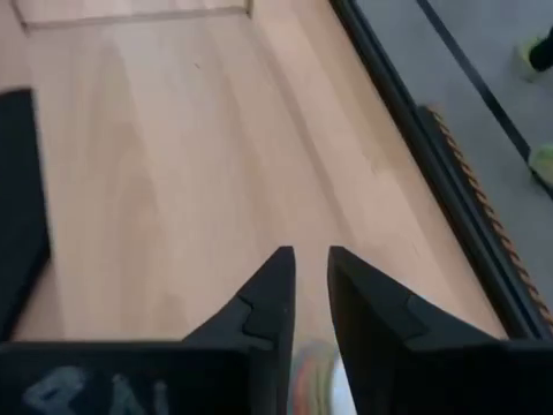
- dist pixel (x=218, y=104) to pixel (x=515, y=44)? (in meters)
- around 2.3 m
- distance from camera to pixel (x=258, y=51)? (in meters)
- around 0.4 m
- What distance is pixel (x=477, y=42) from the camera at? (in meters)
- around 2.0 m
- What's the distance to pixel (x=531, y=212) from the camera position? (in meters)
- around 1.5 m
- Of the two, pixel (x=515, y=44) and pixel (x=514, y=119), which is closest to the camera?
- pixel (x=514, y=119)
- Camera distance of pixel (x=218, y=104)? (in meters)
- around 0.3 m
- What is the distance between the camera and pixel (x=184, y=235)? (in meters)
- around 0.3 m
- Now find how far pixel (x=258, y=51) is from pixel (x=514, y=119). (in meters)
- around 1.8 m
